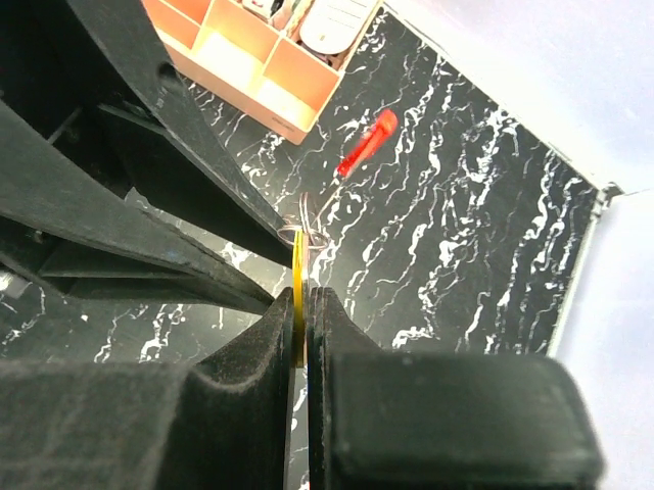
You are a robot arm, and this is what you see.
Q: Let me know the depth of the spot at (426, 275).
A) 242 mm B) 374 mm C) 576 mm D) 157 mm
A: C
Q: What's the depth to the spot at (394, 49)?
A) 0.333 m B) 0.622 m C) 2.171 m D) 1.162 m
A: B
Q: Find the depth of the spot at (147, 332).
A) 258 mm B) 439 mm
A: B
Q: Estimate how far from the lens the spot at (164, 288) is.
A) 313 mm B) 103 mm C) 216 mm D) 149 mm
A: D
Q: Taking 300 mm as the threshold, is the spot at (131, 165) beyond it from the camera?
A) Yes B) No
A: B
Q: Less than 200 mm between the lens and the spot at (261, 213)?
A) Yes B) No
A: A
